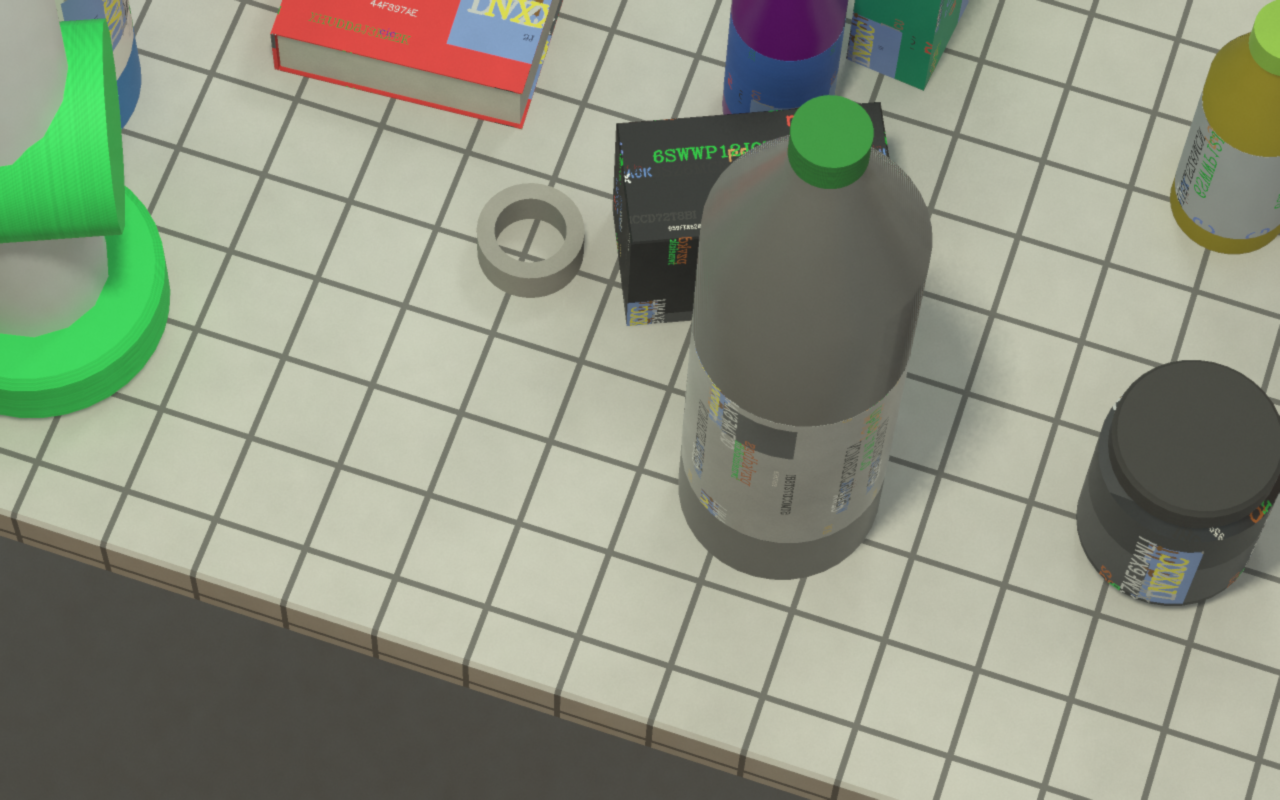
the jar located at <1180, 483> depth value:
1.52 m.
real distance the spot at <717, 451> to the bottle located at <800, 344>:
0.13 m.
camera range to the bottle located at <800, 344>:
1.40 m.
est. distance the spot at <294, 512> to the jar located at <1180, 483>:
0.38 m.
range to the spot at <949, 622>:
1.59 m.
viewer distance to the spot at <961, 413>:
1.64 m.
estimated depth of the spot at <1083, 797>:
1.56 m.
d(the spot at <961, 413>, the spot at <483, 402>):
0.21 m.
